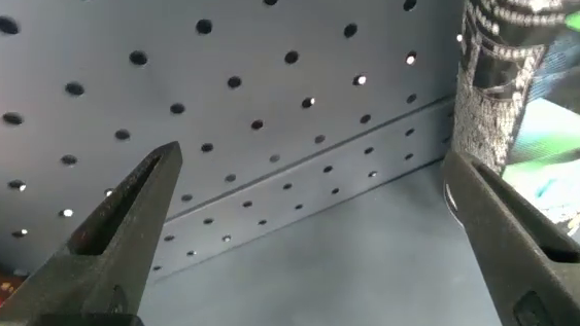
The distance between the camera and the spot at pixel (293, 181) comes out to 18.9 cm.
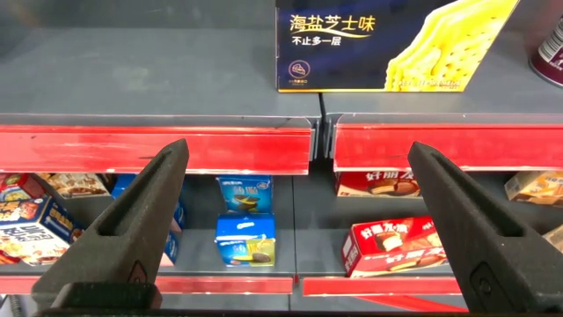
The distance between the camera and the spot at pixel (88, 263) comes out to 6.6 cm.
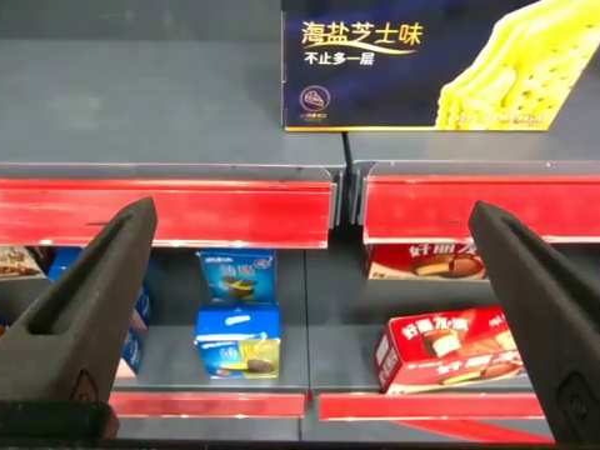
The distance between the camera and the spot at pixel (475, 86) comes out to 22.9 cm.
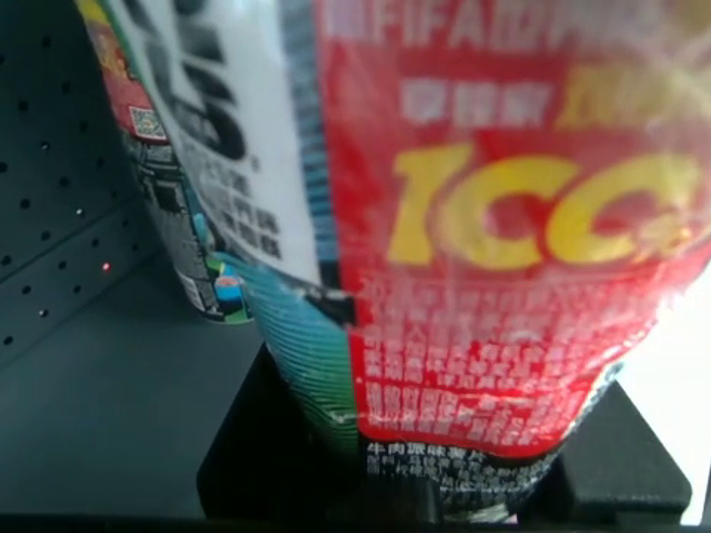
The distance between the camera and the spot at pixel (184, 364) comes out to 32.1 cm.
